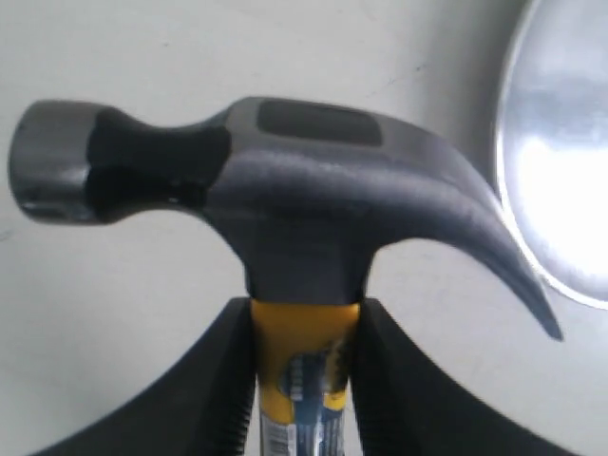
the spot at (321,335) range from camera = 9 centimetres
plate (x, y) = (562,143)
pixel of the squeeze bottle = Not in frame
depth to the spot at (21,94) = 16 centimetres
